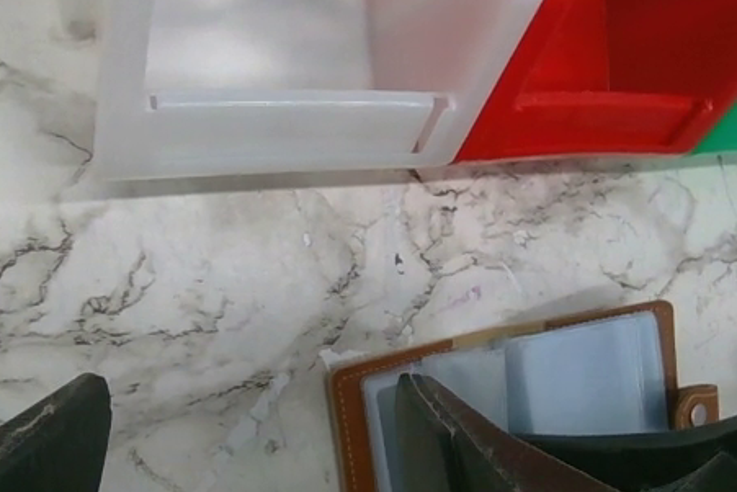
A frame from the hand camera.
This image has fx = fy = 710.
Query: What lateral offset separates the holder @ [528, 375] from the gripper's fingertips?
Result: Right: 104 mm
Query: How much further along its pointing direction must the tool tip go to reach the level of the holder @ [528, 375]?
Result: 78 mm
